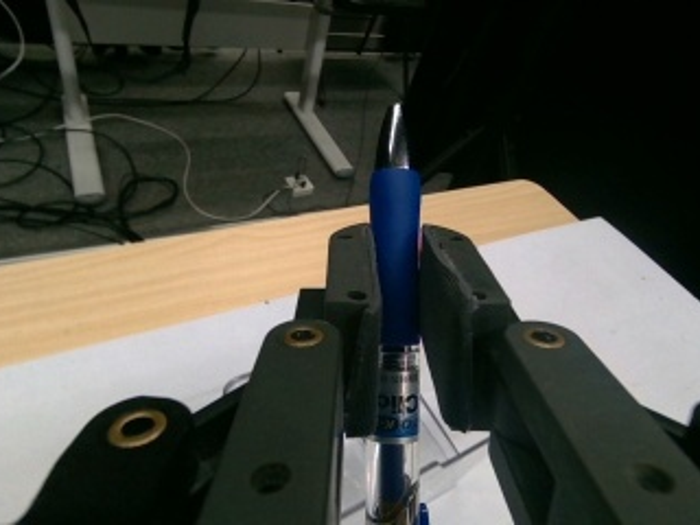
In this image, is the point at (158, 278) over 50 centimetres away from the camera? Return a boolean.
False

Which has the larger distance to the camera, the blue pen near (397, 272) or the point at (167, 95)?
The point at (167, 95)

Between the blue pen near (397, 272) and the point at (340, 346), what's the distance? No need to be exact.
Approx. 3 centimetres

